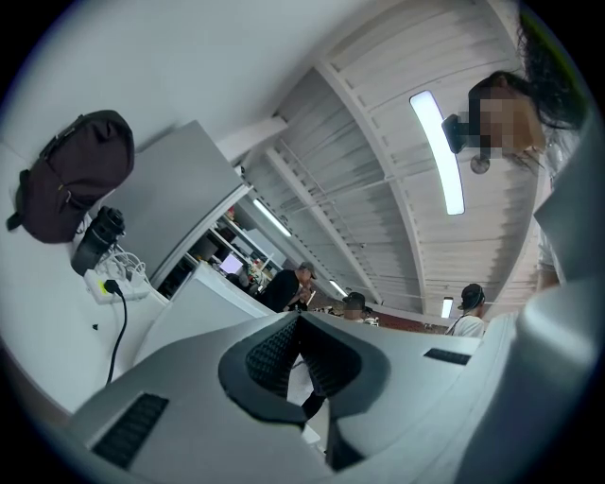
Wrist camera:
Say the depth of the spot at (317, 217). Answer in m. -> about 2.76 m
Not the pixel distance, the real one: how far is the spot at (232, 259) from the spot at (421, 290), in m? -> about 4.13 m
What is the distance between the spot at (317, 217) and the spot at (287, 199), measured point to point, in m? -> about 0.87 m
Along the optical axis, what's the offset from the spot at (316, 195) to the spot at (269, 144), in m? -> about -0.69 m
